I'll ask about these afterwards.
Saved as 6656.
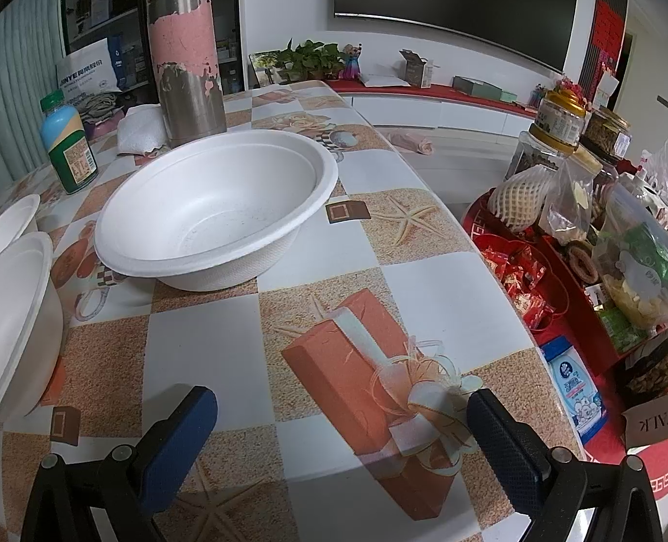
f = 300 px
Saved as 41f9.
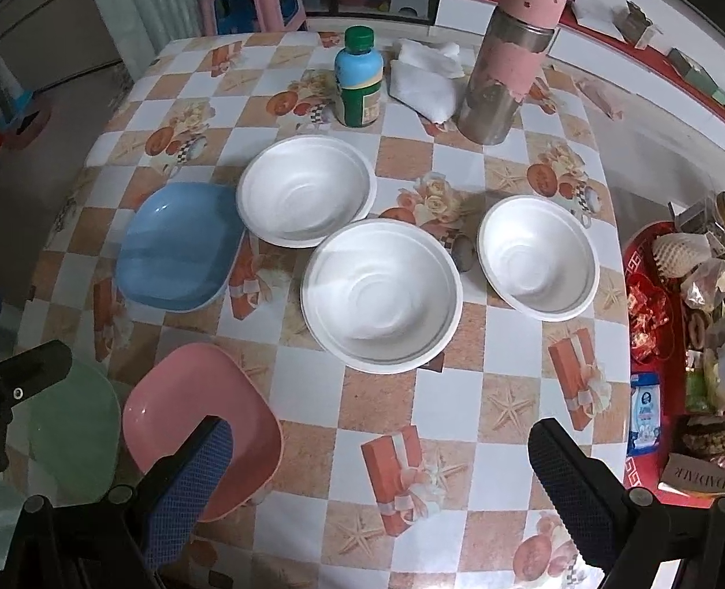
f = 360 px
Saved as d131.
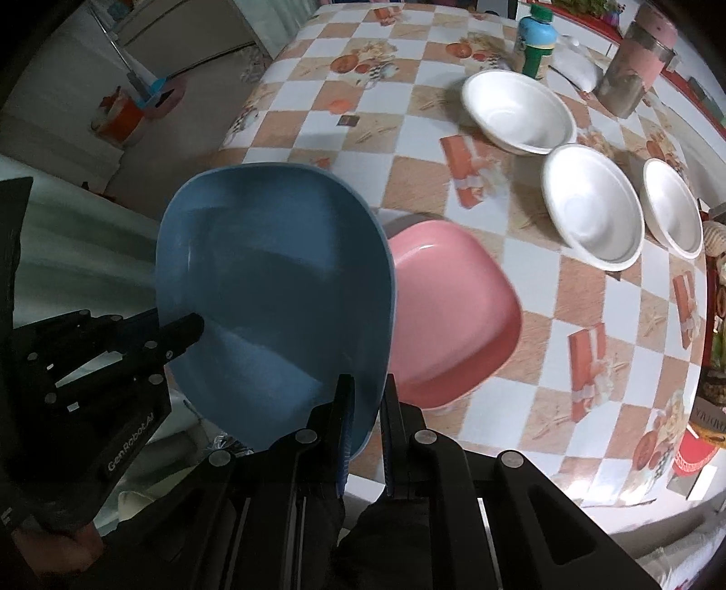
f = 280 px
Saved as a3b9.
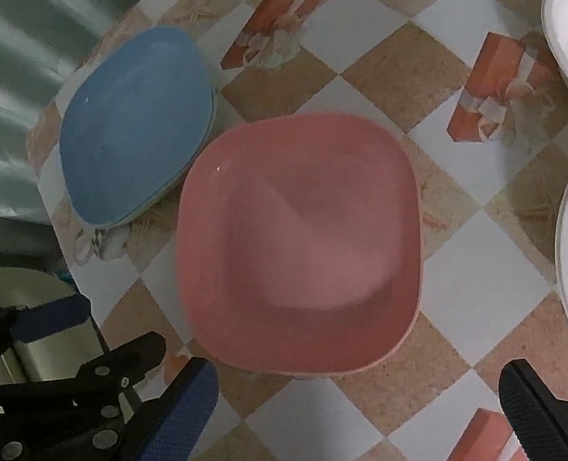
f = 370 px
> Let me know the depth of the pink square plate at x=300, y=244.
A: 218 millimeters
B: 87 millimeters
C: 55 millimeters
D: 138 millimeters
A
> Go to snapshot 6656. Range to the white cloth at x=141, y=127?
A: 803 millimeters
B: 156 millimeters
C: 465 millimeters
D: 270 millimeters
D
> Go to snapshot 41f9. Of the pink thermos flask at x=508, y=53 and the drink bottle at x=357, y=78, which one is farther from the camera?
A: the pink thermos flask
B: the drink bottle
B
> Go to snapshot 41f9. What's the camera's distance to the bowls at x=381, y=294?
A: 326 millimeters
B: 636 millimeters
A
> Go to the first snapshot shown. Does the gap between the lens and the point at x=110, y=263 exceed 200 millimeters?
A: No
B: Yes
A
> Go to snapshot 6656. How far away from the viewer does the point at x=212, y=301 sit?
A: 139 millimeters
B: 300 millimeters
A
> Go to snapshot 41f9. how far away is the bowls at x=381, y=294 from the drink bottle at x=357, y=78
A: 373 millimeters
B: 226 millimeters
B
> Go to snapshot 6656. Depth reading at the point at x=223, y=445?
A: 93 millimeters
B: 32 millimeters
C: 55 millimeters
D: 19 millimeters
A
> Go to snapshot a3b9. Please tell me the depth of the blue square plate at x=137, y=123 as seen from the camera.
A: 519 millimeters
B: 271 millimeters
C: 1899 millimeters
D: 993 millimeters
B
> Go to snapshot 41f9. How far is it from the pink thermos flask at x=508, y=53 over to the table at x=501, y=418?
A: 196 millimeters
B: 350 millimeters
B
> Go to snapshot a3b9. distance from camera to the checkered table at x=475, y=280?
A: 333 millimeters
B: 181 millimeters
B
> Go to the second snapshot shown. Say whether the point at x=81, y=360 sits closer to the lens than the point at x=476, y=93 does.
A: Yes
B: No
A
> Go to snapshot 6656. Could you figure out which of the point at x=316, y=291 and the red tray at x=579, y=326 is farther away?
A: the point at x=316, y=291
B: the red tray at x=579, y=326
B
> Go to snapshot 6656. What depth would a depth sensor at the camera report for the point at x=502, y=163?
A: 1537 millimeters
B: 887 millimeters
A
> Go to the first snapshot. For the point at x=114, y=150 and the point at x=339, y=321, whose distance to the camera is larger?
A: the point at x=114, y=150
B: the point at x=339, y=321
A
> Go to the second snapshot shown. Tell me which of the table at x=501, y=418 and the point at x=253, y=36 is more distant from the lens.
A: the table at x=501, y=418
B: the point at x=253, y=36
B
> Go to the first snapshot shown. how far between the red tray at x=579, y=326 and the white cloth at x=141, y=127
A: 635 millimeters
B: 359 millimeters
A
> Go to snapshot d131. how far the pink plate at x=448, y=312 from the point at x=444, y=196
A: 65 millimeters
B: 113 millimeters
B
